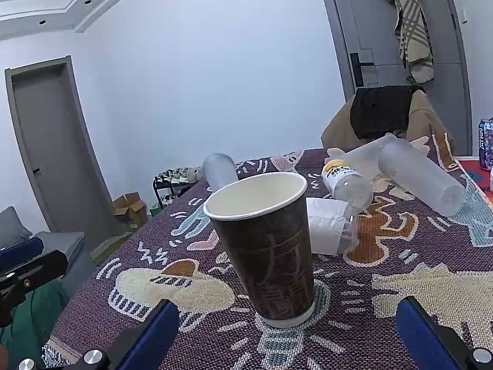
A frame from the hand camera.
To drag a cursor across this photo from the plastic bottle seen at (344, 182) to the dark paper cup, which way would you move the mouse, left or right?

left

Splitting the image with a vertical line between the plastic bottle seen at (344, 182) and the dark paper cup, is the dark paper cup in the left or right part?

left

Suppose you list the objects from nearest to farthest relative to the camera. Is the dark paper cup listed later than the plastic bottle seen at (344, 182)?

no

With view-space z negative in front of the camera, would the plastic bottle seen at (344, 182) or the dark paper cup have a z of greater magnitude? Answer the dark paper cup or the plastic bottle seen at (344, 182).

the plastic bottle

